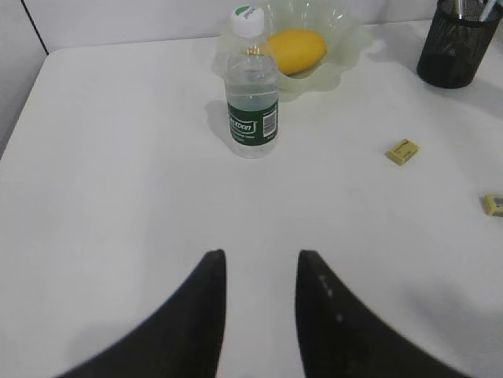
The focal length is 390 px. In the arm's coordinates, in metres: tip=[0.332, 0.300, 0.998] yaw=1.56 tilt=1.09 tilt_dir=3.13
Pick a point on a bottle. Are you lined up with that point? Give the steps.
Bottle: pixel (251, 94)
Spot straight below the gripper: below the picture
Offset right in the picture ≈ -0.005 m
Offset up in the picture ≈ 0.270 m
Picture right, in the arm's axes = (cos(yaw), sin(yaw)) = (cos(1.56), sin(1.56)) = (0.011, 1.000)
Picture up, in the arm's axes = (-sin(yaw), cos(yaw)) = (-1.000, 0.011)
Move = offset right × picture right + offset up × picture up = -0.005 × (0.011, 1.000) + 0.270 × (-1.000, 0.011) = (-0.270, -0.002) m
Goal = tip + move = (0.332, 0.300) + (-0.270, -0.002) = (0.062, 0.298) m
Distance to move = √((-0.270)² + (-0.002)²) = 0.270 m
Lined up (within 0.02 m)? 0.270 ≥ 0.02, so no
